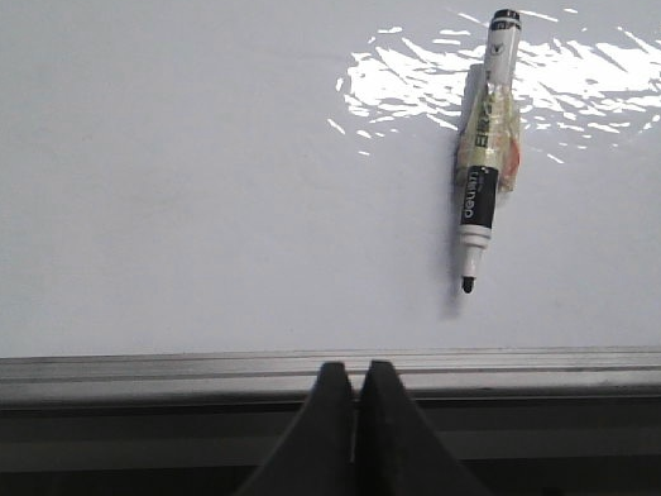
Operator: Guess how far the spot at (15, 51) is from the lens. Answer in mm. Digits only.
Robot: 309
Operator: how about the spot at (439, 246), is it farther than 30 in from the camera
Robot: No
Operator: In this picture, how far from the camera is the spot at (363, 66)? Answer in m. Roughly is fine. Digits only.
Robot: 0.31
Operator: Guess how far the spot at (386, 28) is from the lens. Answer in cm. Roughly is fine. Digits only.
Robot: 32
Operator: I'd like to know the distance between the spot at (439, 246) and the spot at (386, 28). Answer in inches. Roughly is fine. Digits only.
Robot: 5
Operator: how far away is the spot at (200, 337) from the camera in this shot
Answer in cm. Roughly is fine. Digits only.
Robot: 28
